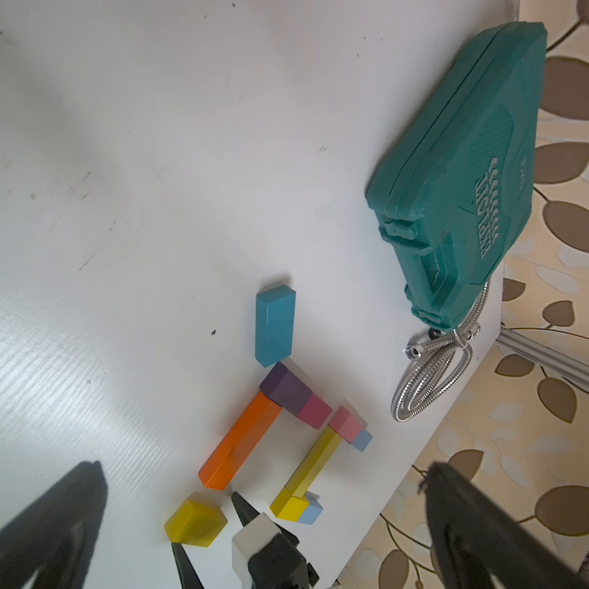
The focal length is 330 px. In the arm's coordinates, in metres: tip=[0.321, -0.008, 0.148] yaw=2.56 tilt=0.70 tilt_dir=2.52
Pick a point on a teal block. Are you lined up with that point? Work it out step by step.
Teal block: pixel (274, 301)
Spot straight below the gripper: (112, 298)
Gap right in the picture ≈ 0.107 m
Gap up in the picture ≈ -0.034 m
Picture right, in the arm's axes = (cos(yaw), sin(yaw)) = (cos(2.56), sin(2.56)) = (-0.836, 0.549)
Picture up, in the arm's axes = (-sin(yaw), cos(yaw)) = (-0.549, -0.836)
Move = gap right × picture right + gap up × picture up = 0.107 × (-0.836, 0.549) + (-0.034) × (-0.549, -0.836) = (-0.071, 0.087) m
Goal = tip + move = (0.321, -0.008) + (-0.071, 0.087) = (0.250, 0.079) m
Distance to move = √((-0.071)² + 0.087²) = 0.112 m
Lined up (within 0.02 m)? 0.112 ≥ 0.02, so no
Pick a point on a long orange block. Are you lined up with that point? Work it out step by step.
Long orange block: pixel (234, 448)
Spot straight below the gripper: (112, 298)
Gap right in the picture ≈ 0.067 m
Gap up in the picture ≈ -0.162 m
Picture right, in the arm's axes = (cos(yaw), sin(yaw)) = (cos(2.56), sin(2.56)) = (-0.836, 0.549)
Picture up, in the arm's axes = (-sin(yaw), cos(yaw)) = (-0.549, -0.836)
Move = gap right × picture right + gap up × picture up = 0.067 × (-0.836, 0.549) + (-0.162) × (-0.549, -0.836) = (0.033, 0.172) m
Goal = tip + move = (0.321, -0.008) + (0.033, 0.172) = (0.354, 0.164) m
Distance to move = √(0.033² + 0.172²) = 0.175 m
Lined up (within 0.02 m)? 0.175 ≥ 0.02, so no
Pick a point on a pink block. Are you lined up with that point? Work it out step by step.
Pink block: pixel (316, 410)
Spot straight below the gripper: (112, 298)
Gap right in the picture ≈ 0.168 m
Gap up in the picture ≈ -0.181 m
Picture right, in the arm's axes = (cos(yaw), sin(yaw)) = (cos(2.56), sin(2.56)) = (-0.836, 0.549)
Picture up, in the arm's axes = (-sin(yaw), cos(yaw)) = (-0.549, -0.836)
Move = gap right × picture right + gap up × picture up = 0.168 × (-0.836, 0.549) + (-0.181) × (-0.549, -0.836) = (-0.041, 0.244) m
Goal = tip + move = (0.321, -0.008) + (-0.041, 0.244) = (0.280, 0.236) m
Distance to move = √((-0.041)² + 0.244²) = 0.247 m
Lined up (within 0.02 m)? 0.247 ≥ 0.02, so no
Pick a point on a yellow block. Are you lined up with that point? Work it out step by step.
Yellow block: pixel (195, 524)
Spot straight below the gripper: (112, 298)
Gap right in the picture ≈ 0.021 m
Gap up in the picture ≈ -0.222 m
Picture right, in the arm's axes = (cos(yaw), sin(yaw)) = (cos(2.56), sin(2.56)) = (-0.836, 0.549)
Picture up, in the arm's axes = (-sin(yaw), cos(yaw)) = (-0.549, -0.836)
Move = gap right × picture right + gap up × picture up = 0.021 × (-0.836, 0.549) + (-0.222) × (-0.549, -0.836) = (0.104, 0.197) m
Goal = tip + move = (0.321, -0.008) + (0.104, 0.197) = (0.425, 0.189) m
Distance to move = √(0.104² + 0.197²) = 0.223 m
Lined up (within 0.02 m)? 0.223 ≥ 0.02, so no
